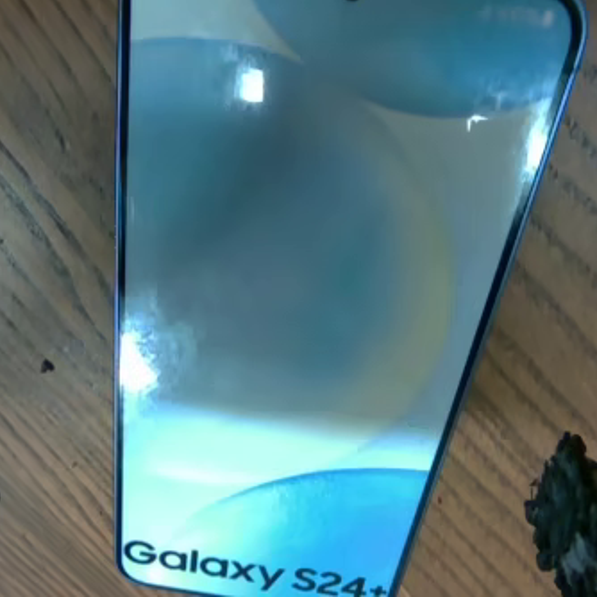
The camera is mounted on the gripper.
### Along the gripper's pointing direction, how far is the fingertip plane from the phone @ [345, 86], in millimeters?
About 29 mm.

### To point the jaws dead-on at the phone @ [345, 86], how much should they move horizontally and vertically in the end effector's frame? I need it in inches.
Right: 0.5 in / up: 2.3 in.

